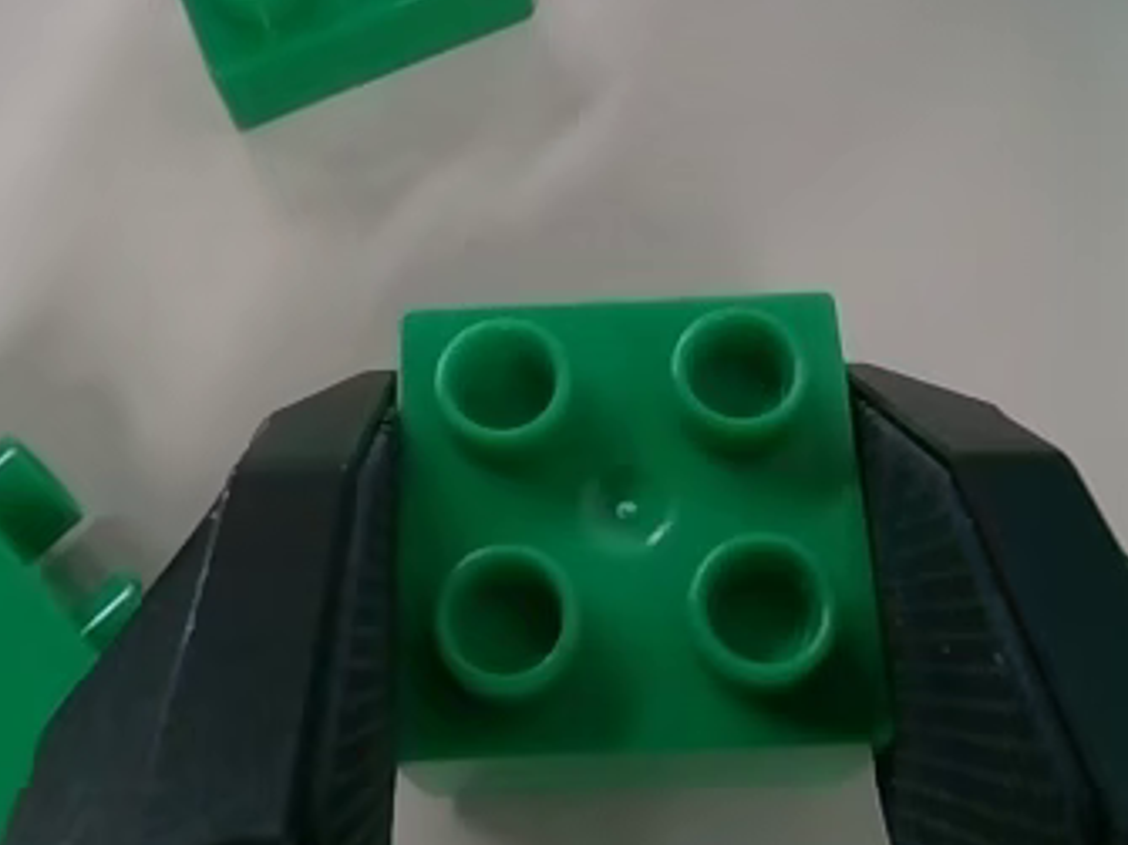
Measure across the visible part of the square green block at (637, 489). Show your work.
Actual size ≈ 3.1 cm
Endpoints: (632, 301), (645, 779)
Size in the image = √((645 − 632)² + (779 − 301)²) = 478 px
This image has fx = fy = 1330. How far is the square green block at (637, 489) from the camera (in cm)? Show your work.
Distance from the camera = focal length × actual size / size in the image = 1330 × 3.1 / 478 = 8.6 cm
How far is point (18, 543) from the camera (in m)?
0.108
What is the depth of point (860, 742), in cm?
8.0
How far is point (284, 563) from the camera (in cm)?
6.9
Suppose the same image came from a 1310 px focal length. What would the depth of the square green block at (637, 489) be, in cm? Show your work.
Distance from the camera = focal length × actual size / size in the image = 1310 × 3.1 / 478 = 8.5 cm
